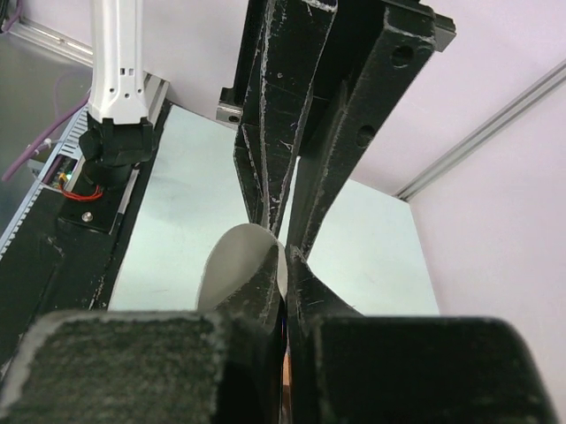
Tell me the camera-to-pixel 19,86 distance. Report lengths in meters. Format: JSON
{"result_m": 0.585}
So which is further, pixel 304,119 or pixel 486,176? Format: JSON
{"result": "pixel 486,176"}
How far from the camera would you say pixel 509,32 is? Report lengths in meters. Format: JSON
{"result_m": 0.687}
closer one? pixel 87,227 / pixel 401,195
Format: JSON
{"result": "pixel 87,227"}
